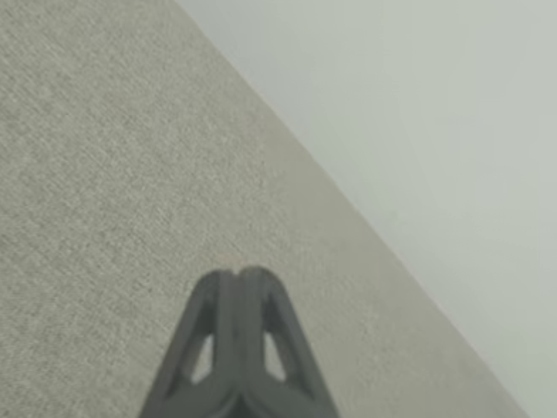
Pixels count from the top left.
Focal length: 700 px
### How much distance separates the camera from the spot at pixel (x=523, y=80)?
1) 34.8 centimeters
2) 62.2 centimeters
2)

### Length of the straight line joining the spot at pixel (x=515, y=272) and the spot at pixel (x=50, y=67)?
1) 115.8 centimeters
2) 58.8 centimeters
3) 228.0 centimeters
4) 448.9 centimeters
2)

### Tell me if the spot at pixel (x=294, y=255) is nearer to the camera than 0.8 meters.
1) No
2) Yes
2)

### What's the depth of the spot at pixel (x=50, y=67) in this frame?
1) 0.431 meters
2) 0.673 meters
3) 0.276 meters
3)

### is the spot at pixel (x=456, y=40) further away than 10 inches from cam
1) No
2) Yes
2)

